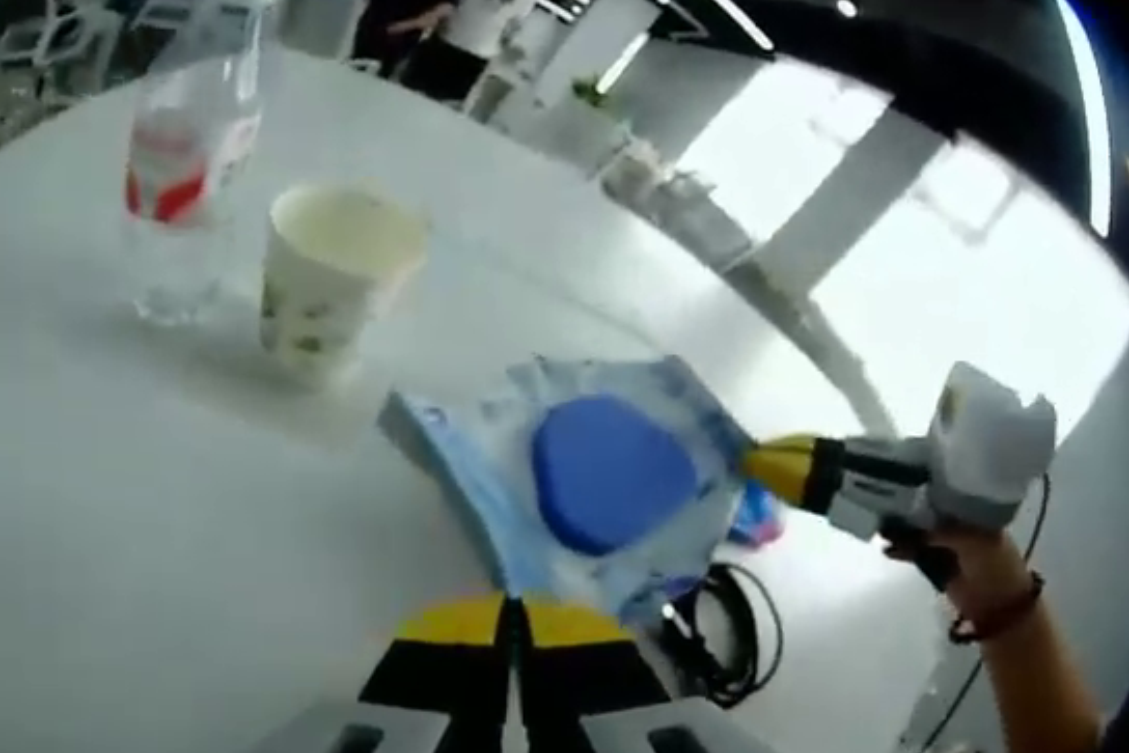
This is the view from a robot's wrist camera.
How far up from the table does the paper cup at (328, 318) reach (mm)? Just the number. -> 78
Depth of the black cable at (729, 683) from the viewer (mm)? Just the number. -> 211
